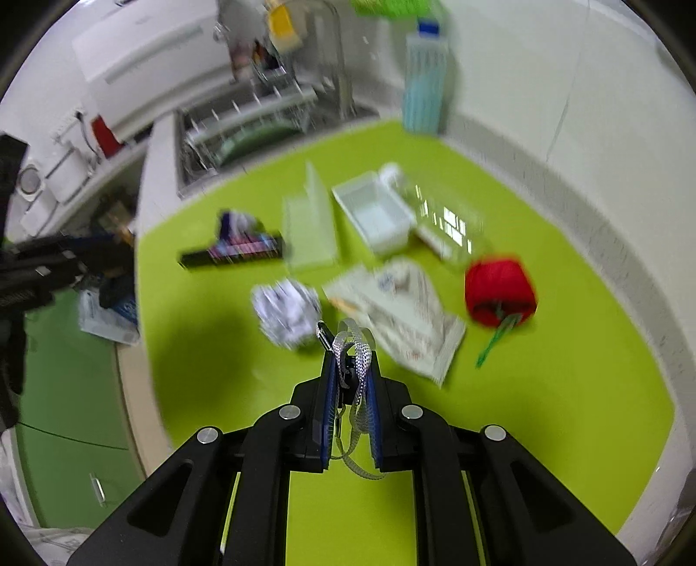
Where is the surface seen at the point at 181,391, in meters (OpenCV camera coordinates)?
(-0.162, 0.091, 0.205)

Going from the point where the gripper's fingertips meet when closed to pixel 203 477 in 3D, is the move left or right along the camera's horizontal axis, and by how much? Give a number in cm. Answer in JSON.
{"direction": "left", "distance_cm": 3.6}

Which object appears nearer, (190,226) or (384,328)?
(384,328)

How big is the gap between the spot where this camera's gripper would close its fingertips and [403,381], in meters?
0.09

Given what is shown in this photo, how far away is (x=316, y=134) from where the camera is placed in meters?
0.41

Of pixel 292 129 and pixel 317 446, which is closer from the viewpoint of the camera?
pixel 317 446

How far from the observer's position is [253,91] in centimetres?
76.4

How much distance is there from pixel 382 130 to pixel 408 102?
0.237 feet

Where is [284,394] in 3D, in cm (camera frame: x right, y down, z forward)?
(-5.5, 8.1, 20.5)

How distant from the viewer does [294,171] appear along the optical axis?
1.144ft

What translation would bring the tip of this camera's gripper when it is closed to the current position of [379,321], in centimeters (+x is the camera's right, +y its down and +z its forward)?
(2.1, -1.6, 8.2)

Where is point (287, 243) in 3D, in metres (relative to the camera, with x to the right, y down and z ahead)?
(-0.069, -0.056, 0.281)

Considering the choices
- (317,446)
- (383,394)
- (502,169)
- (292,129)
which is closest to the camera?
(317,446)

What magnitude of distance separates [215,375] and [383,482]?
169mm

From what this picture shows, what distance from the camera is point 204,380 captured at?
0.21 metres

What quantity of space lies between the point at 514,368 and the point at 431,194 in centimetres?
18.2

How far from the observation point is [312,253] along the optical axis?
27.1 cm

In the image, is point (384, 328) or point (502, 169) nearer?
point (384, 328)

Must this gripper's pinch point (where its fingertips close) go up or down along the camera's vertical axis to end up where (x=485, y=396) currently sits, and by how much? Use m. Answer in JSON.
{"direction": "down", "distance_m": 0.048}

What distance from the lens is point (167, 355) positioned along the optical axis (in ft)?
0.73

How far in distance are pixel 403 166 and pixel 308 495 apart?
1.295ft

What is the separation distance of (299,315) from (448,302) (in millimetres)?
135

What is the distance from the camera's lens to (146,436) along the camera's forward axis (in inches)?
34.40

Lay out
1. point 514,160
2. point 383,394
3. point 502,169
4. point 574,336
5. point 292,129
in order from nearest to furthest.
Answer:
1. point 383,394
2. point 574,336
3. point 514,160
4. point 502,169
5. point 292,129

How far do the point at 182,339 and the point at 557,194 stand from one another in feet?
1.61

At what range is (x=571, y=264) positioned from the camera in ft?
0.82

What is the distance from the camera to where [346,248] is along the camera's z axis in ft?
0.90
